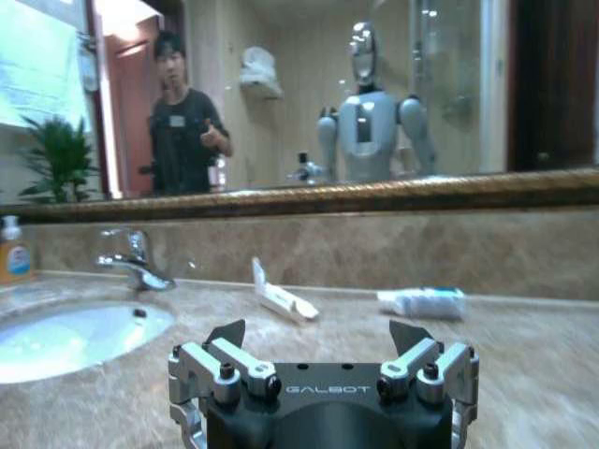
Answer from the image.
Could you check if the spot at pixel (323, 205) is closer to the camera than 10 inches? Return a boolean. False
Say the depth of the spot at pixel (26, 68). In inches, please. About 53.1 inches.
Depth of the spot at pixel (533, 189) from the viewer (inches)? About 19.4 inches.
Tell me which of the spot at pixel (6, 148) and the spot at pixel (580, 254) is more distant from the lens. The spot at pixel (6, 148).
ok so the spot at pixel (540, 241) and the spot at pixel (8, 238), which one is further away from the camera in this shot The spot at pixel (8, 238).
need distance the spot at pixel (533, 189) to the spot at pixel (323, 205)
In inches, please. About 14.9 inches.
The spot at pixel (6, 148) from the spot at pixel (540, 241), distance (inches)? About 73.9 inches.
